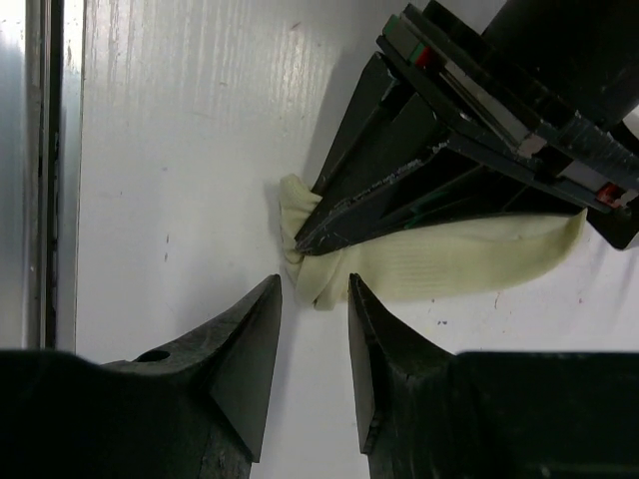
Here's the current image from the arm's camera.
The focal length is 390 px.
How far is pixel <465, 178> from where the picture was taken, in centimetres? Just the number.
15.1
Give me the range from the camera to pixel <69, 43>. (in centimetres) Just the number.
14.1
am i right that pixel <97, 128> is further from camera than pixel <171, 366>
yep
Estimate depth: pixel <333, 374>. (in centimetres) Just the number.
20.6
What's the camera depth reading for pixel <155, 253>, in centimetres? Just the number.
16.6
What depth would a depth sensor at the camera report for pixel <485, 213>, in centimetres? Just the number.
16.2
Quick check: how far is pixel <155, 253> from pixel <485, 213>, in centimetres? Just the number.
14.0
